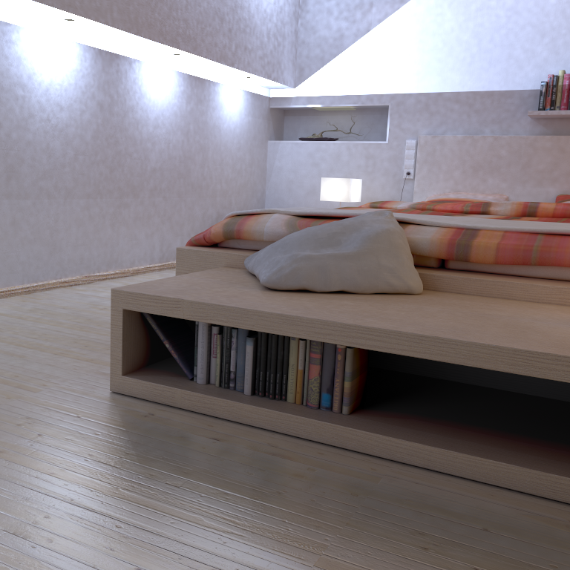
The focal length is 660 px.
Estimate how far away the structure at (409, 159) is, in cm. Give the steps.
Edge pixels: (411, 139), (408, 179)
Physical size ≈ 29.8 cm
Apparent size = sqrt((411 - 408)^2 + (179 - 139)^2) = 40 px
Distance = focal length * physical size / apparent size = 660 * 29.8 / 40 = 491.7 cm
